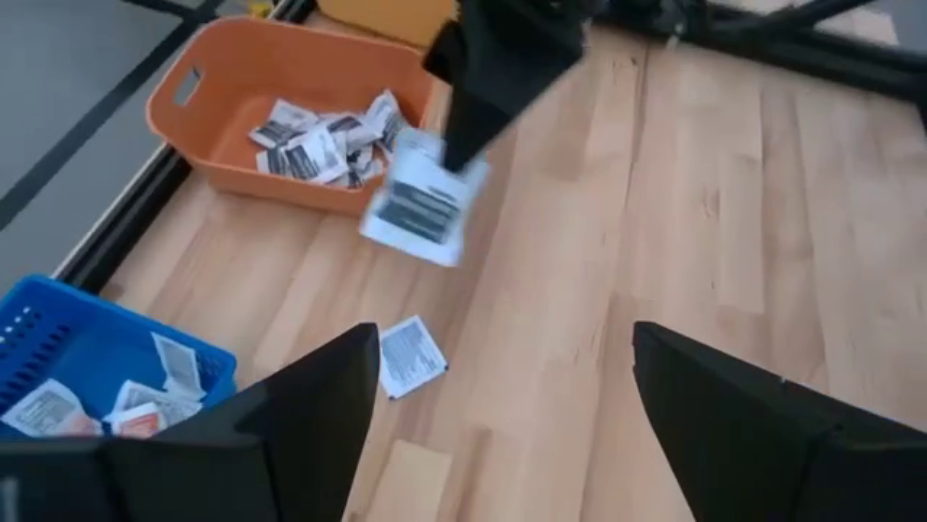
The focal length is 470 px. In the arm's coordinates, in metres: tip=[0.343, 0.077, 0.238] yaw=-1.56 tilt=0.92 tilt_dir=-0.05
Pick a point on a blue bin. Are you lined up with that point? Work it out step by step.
Blue bin: pixel (76, 340)
Where the gripper would land if lowered vertically: (455, 488)
Offset right in the image ≈ -0.272 m
Offset up in the image ≈ 0.090 m
Image right, in the arm's axes = (cos(yaw), sin(yaw)) = (cos(-1.56), sin(-1.56)) = (0.011, -1.000)
Image up, in the arm's axes = (-sin(yaw), cos(yaw)) = (1.000, 0.011)
Move = offset right × image right + offset up × image up = -0.272 × (0.011, -1.000) + 0.090 × (1.000, 0.011) = (0.087, 0.273) m
Target = tip + move = (0.343, 0.077) + (0.087, 0.273) = (0.430, 0.350) m
Distance to move = √(0.087² + 0.273²) = 0.287 m
Lined up (within 0.02 m)? 0.287 ≥ 0.02, so no
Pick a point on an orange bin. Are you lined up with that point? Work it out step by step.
Orange bin: pixel (255, 60)
Where the gripper would land if lowered vertically: (455, 488)
Offset right in the image ≈ -0.192 m
Offset up in the image ≈ 0.346 m
Image right, in the arm's axes = (cos(yaw), sin(yaw)) = (cos(-1.56), sin(-1.56)) = (0.011, -1.000)
Image up, in the arm's axes = (-sin(yaw), cos(yaw)) = (1.000, 0.011)
Move = offset right × image right + offset up × image up = -0.192 × (0.011, -1.000) + 0.346 × (1.000, 0.011) = (0.344, 0.196) m
Target = tip + move = (0.343, 0.077) + (0.344, 0.196) = (0.687, 0.273) m
Distance to move = √(0.344² + 0.196²) = 0.396 m
Lined up (within 0.02 m)? 0.396 ≥ 0.02, so no
